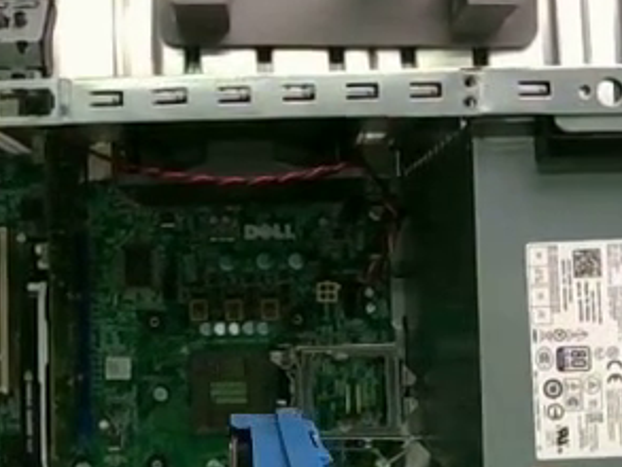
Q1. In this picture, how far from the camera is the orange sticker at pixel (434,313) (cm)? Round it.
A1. No orange sticker in view

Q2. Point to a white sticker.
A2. (584,351)

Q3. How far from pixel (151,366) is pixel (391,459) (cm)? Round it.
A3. 13

